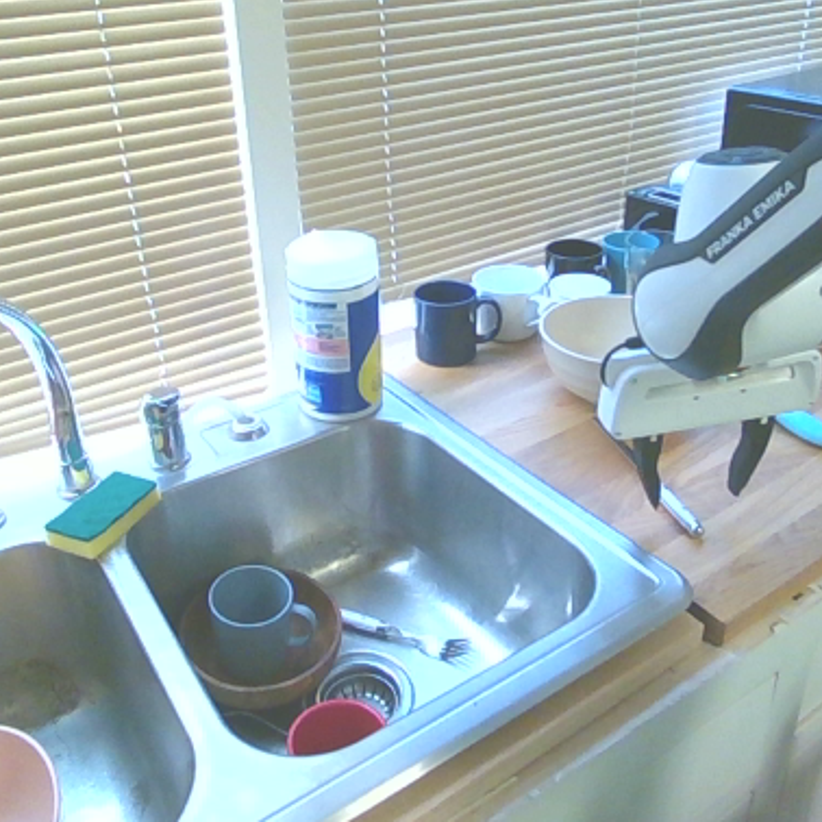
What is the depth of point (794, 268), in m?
0.51
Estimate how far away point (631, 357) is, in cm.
75.2
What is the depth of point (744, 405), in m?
0.77
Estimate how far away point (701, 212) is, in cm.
67.5
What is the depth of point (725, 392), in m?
0.76
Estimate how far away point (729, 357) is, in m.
0.58
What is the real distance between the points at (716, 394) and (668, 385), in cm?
4.7
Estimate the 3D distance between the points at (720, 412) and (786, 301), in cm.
21.7
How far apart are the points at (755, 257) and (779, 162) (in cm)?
17.2
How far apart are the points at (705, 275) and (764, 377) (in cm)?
25.4
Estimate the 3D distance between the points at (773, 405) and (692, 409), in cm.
7.7
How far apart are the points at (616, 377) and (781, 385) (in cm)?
15.5
